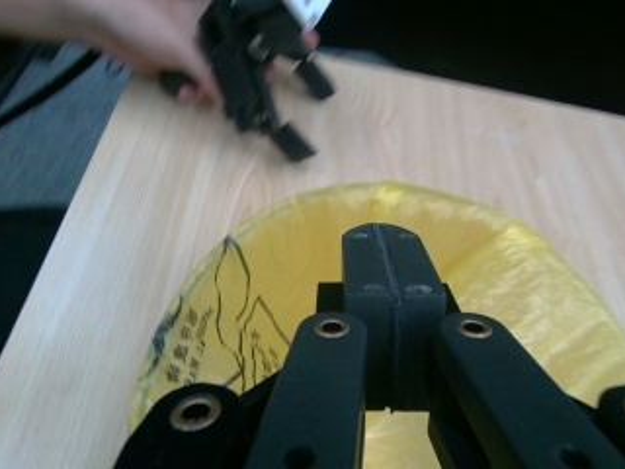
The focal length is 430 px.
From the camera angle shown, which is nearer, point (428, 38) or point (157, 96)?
point (157, 96)

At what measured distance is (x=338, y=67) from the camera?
0.453 m

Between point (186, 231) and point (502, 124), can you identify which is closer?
point (186, 231)

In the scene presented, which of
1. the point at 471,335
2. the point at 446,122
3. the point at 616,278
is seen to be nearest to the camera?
the point at 471,335

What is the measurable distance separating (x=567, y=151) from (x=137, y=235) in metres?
0.427

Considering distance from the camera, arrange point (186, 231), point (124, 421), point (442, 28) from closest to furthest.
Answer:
point (124, 421), point (186, 231), point (442, 28)

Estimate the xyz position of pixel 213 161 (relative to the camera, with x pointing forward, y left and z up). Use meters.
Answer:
(0.361, 0.081, 0.061)

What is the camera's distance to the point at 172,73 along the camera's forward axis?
0.355 m

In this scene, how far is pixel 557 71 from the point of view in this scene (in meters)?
1.152

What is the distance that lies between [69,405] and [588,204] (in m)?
0.456

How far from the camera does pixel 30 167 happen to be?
110.3 cm

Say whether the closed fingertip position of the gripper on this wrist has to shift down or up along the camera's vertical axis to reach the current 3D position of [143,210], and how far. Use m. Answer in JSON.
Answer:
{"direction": "up", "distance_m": 0.025}

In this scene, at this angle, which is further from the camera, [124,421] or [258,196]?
[258,196]

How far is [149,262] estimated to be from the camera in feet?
0.999

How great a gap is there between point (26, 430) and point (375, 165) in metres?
0.309

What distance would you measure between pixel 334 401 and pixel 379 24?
1.129 meters

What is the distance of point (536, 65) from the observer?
1.138m

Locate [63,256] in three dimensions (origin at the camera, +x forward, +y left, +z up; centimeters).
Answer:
(29.9, 16.8, -1.5)

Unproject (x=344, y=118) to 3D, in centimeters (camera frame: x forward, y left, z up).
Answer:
(41.3, -3.2, 11.3)

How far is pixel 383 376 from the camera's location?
0.086 m

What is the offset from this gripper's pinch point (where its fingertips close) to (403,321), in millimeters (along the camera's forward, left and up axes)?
(-28, -1, -11)

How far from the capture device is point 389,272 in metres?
0.092

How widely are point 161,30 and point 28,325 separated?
0.222 meters

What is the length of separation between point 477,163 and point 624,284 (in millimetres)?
169

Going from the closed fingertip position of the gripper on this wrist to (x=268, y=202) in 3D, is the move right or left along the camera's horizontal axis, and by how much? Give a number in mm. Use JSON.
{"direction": "left", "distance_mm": 52}

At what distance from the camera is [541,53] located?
1.106m

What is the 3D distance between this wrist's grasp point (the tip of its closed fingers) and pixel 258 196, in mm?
247
